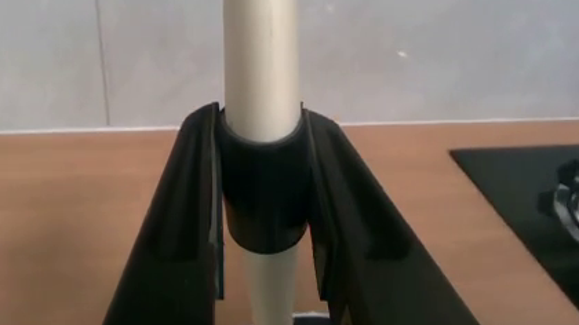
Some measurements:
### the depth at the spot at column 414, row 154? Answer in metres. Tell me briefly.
Around 0.65 m.

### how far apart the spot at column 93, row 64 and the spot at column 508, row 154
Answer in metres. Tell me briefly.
Close to 0.59 m.

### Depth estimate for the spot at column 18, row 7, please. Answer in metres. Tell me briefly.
0.51 m.

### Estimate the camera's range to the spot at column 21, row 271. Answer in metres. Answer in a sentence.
The spot at column 21, row 271 sits about 0.43 m away.

